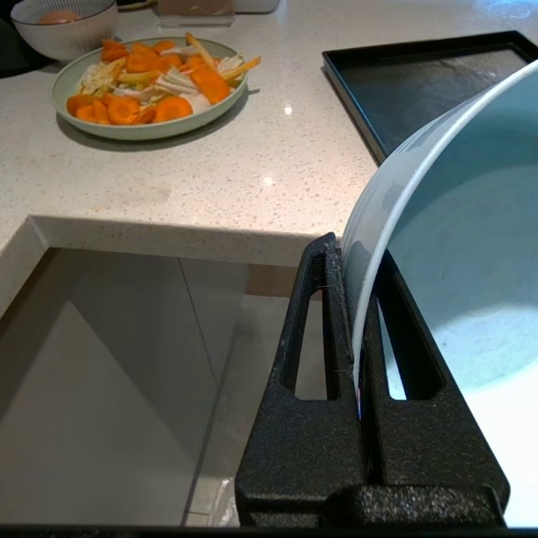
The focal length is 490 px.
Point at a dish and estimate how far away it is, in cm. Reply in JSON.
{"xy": [88, 77], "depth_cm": 50.0}
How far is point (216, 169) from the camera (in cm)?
43.2
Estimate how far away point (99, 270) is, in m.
0.541
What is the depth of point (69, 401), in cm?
50.5
